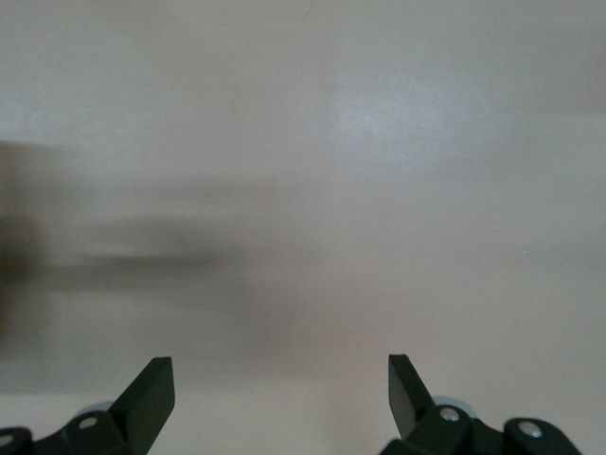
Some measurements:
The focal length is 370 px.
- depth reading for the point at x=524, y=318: 553 mm.
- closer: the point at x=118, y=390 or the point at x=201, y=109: The point at x=201, y=109.
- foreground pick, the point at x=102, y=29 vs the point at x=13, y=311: The point at x=102, y=29.
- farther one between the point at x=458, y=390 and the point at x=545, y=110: The point at x=458, y=390.
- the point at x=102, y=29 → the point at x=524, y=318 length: 716 mm.
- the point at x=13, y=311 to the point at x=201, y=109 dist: 418 mm.
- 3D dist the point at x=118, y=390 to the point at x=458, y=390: 540 mm.
